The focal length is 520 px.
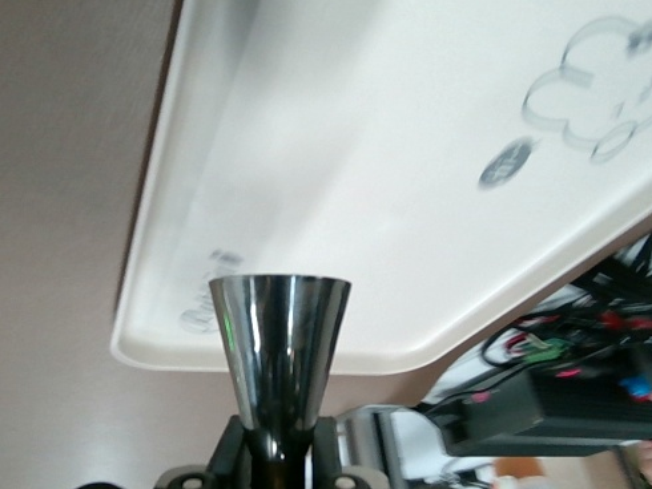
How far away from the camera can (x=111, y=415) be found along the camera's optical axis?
1.359 ft

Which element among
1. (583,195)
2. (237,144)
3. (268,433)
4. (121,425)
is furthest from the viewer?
(121,425)

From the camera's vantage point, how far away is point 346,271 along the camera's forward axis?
0.275 meters

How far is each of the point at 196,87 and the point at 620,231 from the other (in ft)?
0.692

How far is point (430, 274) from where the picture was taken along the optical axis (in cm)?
28.9

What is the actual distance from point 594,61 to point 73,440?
0.492 m

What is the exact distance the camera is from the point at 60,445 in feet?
1.526

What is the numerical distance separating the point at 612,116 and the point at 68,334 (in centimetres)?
29.3

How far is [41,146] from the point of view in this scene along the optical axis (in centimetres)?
17.9

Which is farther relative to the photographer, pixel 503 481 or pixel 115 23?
pixel 503 481

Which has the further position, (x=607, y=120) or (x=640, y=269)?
(x=640, y=269)

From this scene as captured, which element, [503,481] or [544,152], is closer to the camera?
[544,152]

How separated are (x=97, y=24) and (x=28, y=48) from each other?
23 mm

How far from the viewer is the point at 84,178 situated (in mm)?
194

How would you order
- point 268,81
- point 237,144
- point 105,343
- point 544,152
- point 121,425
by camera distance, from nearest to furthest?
point 268,81 < point 237,144 < point 544,152 < point 105,343 < point 121,425

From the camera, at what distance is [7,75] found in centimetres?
15.5

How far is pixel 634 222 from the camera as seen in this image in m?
0.250

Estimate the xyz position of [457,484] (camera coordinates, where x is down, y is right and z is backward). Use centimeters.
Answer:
(50.5, 27.5, -106.1)

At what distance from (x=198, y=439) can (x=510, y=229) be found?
38.8cm

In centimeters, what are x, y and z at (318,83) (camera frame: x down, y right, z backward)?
(-5.3, -0.3, -17.1)

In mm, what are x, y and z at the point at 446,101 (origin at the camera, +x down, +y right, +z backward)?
(-51, 43, -187)

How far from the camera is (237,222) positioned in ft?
0.741

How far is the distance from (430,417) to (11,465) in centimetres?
42.5
